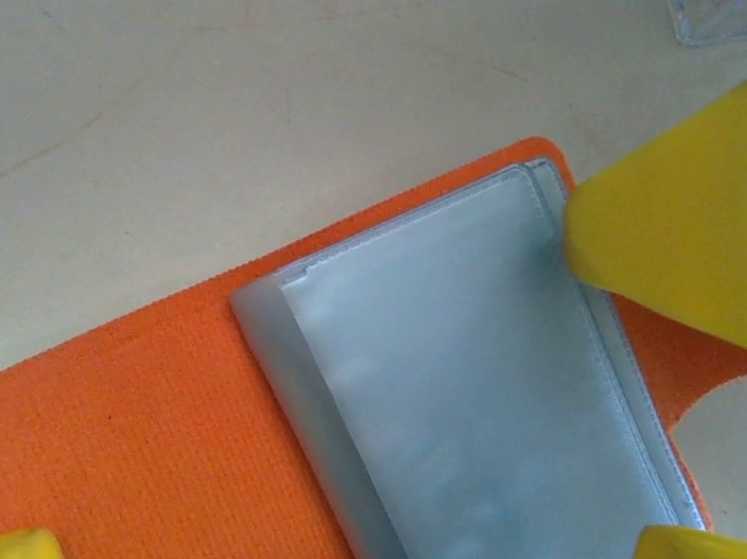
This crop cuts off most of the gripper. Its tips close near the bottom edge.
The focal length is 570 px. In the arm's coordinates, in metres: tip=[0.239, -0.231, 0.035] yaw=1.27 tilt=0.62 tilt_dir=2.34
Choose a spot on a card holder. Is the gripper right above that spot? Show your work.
Card holder: at (458, 386)
Spot straight below the gripper: (319, 536)
Error right in the image ≈ 0.025 m
Error up in the image ≈ 0.028 m
Image right, in the arm's axes = (cos(yaw), sin(yaw)) = (cos(1.27), sin(1.27)) = (0.296, 0.955)
Image up, in the arm's axes = (-sin(yaw), cos(yaw)) = (-0.955, 0.296)
Move = error right × image right + error up × image up = 0.025 × (0.296, 0.955) + 0.028 × (-0.955, 0.296) = (-0.019, 0.032) m
Goal = tip + move = (0.239, -0.231) + (-0.019, 0.032) = (0.220, -0.199) m
Distance to move = √((-0.019)² + 0.032²) = 0.037 m
Lined up (within 0.02 m)? 0.037 ≥ 0.02, so no
